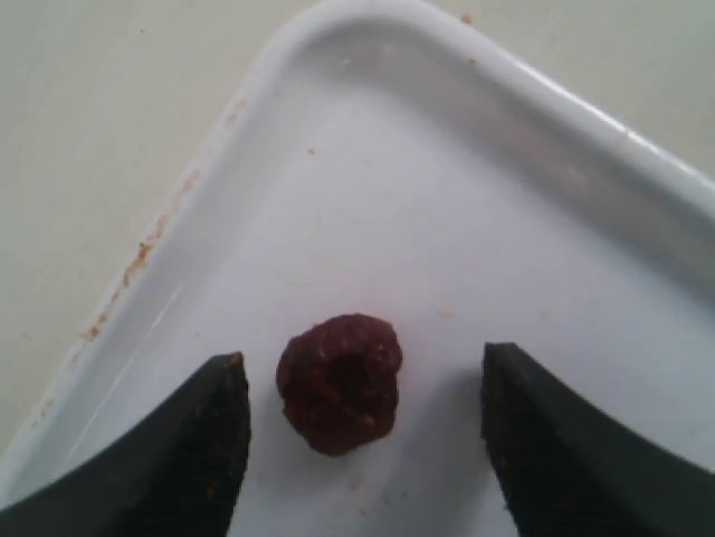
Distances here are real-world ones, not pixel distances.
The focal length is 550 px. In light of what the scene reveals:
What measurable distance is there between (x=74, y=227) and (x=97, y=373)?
0.135ft

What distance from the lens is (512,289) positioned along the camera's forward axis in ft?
0.414

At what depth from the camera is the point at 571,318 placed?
0.405 ft

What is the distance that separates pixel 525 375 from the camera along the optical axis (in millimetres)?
99

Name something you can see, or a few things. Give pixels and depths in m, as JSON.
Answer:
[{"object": "loose date", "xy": [339, 384], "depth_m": 0.116}]

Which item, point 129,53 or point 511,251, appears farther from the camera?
point 129,53

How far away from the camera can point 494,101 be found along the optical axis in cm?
12.4

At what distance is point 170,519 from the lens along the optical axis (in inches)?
3.01

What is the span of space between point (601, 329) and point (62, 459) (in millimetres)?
141

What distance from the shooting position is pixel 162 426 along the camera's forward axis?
87mm

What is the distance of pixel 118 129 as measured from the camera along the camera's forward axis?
152mm

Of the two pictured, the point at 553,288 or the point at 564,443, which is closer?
the point at 564,443

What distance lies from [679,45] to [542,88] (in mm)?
31

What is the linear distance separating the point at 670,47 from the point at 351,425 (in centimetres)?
10.6

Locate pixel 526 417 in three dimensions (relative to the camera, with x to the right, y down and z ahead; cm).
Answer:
(2.9, 2.9, 9.4)

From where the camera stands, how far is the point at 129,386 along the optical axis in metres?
0.147

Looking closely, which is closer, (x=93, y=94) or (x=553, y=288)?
(x=553, y=288)

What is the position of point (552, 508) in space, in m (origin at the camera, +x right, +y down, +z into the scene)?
(0.030, 0.040, 0.084)
